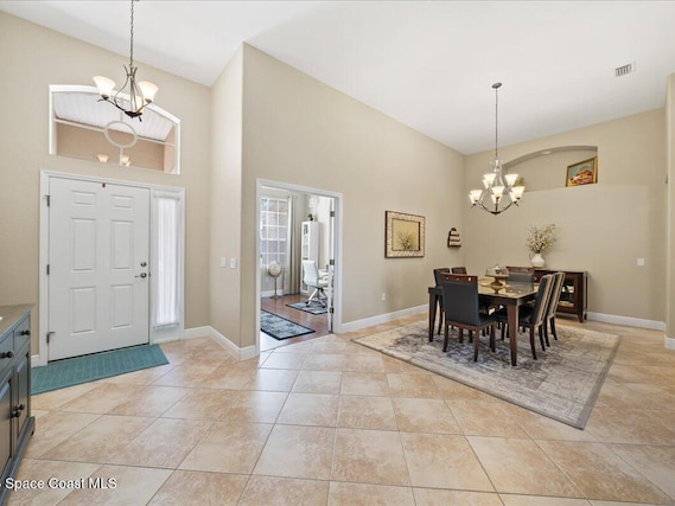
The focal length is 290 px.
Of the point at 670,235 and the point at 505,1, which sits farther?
the point at 670,235

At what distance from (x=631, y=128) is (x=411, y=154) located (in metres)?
3.54

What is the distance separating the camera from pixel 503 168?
6.34 metres

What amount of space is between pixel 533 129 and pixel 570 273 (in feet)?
8.83

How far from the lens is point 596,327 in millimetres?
4652

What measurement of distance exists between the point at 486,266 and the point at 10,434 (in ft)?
23.3

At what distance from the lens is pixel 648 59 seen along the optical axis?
11.1 ft

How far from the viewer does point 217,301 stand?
379 centimetres

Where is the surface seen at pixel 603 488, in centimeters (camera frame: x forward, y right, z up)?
(152, 140, -125)

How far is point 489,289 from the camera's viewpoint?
3.54 m

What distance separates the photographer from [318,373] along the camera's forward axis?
289cm

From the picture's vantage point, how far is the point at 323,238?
7287mm

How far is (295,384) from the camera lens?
8.73 ft

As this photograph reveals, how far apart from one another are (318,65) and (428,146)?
300cm

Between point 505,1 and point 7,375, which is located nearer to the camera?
point 7,375

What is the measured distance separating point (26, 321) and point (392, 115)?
509 cm

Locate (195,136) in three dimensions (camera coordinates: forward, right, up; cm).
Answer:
(387, -194, 157)

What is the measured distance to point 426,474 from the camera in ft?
5.31

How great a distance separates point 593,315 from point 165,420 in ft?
21.6

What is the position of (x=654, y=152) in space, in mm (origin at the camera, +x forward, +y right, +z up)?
(4609, 5046, 1605)

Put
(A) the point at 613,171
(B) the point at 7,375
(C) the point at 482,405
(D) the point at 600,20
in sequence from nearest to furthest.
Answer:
(B) the point at 7,375
(C) the point at 482,405
(D) the point at 600,20
(A) the point at 613,171

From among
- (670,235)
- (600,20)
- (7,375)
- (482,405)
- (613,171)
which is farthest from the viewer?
(613,171)

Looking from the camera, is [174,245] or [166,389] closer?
[166,389]
